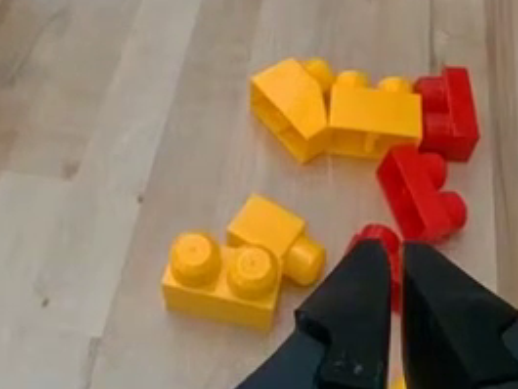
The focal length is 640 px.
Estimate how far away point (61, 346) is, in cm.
35.7
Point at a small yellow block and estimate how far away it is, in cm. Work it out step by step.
Position in the image: (376, 114)
Endpoints: (331, 114), (421, 114)
Apparent size = 421 - 331 = 90 px
Actual size ~ 6.3 cm
Depth = focal length * actual size / apparent size = 640 * 6.3 / 90 = 44.8 cm
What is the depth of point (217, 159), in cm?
43.6
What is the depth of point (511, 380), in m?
0.061
